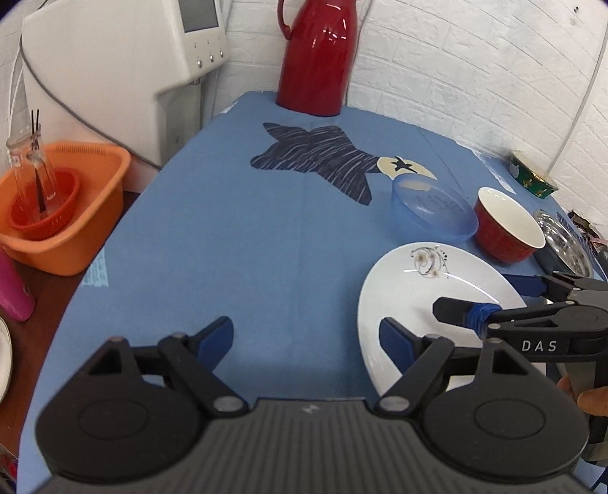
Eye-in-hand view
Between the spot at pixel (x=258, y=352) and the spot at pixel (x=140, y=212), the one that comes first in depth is the spot at pixel (x=258, y=352).
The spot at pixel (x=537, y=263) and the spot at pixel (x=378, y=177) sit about 27.4 cm from each other.
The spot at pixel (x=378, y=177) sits 36.8 cm from the camera.
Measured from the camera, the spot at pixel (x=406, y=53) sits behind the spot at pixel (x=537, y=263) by 16.6 cm.
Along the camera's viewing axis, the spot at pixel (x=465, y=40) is 43.9 cm out.
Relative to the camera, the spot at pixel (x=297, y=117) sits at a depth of 46.6 cm.
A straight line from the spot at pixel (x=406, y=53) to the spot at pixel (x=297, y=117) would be 31.0 cm long.
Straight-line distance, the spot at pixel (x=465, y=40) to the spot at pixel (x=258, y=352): 71.6 cm.
